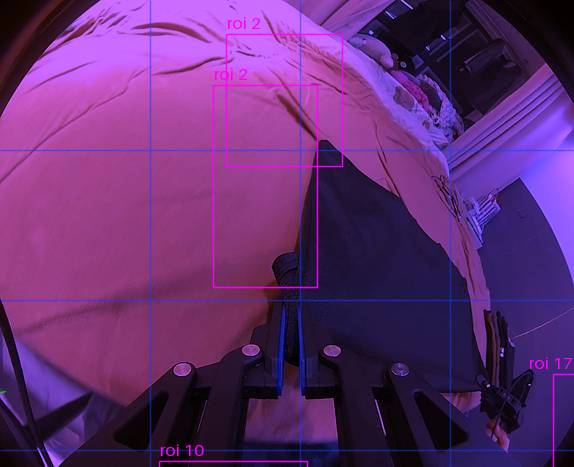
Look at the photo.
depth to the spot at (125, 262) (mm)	102
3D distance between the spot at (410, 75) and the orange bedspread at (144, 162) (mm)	2034
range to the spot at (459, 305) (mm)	347
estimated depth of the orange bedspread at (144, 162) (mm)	134
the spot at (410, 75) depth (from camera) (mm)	1196
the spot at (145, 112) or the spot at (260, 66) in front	spot at (145, 112)
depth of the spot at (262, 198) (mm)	186
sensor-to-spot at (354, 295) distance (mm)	184
